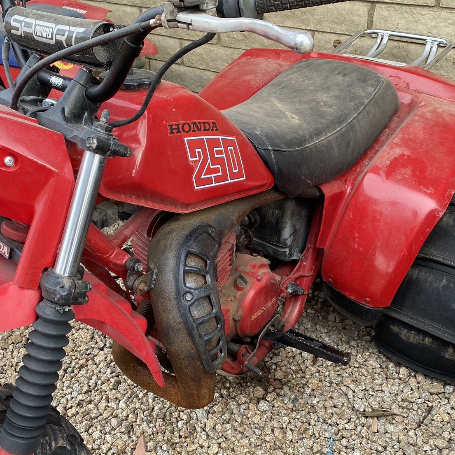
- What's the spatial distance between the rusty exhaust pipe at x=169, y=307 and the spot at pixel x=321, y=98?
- About 2.2 feet.
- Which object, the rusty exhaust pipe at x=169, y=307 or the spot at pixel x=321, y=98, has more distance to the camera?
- My answer is the spot at pixel x=321, y=98.
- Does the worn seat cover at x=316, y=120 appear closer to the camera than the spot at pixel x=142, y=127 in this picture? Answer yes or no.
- no
